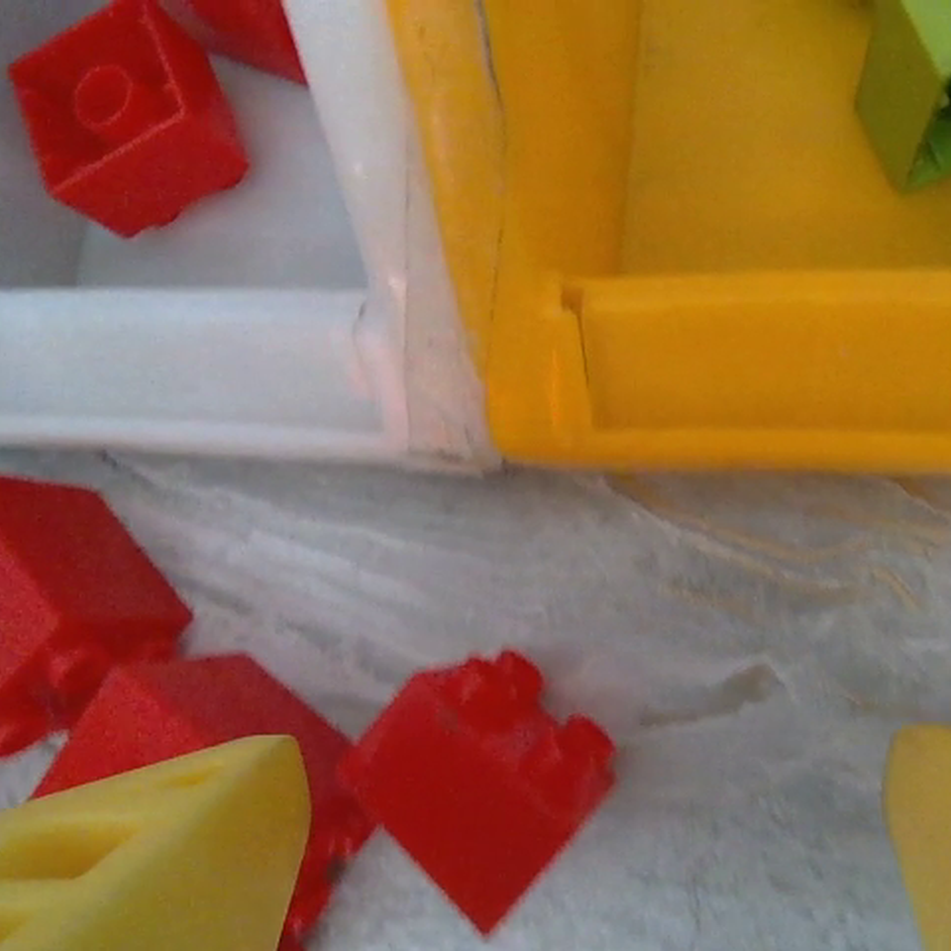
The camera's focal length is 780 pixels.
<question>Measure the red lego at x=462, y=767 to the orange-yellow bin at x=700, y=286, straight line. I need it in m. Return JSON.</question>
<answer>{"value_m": 0.071}</answer>
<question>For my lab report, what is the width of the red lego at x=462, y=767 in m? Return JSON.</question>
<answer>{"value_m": 0.030}</answer>
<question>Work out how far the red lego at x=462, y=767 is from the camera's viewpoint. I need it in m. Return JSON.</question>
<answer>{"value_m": 0.106}</answer>
